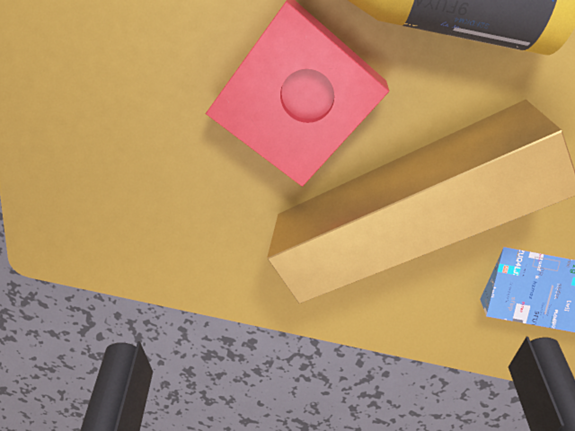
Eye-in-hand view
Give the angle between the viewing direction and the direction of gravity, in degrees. 30 degrees
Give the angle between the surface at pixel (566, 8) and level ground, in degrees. 8 degrees
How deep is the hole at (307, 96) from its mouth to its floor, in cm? 0.8 cm
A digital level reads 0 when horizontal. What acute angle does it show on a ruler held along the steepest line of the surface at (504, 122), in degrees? 90 degrees
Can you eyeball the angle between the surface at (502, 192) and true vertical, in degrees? 90 degrees
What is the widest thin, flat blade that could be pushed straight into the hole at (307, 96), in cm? 3.5 cm
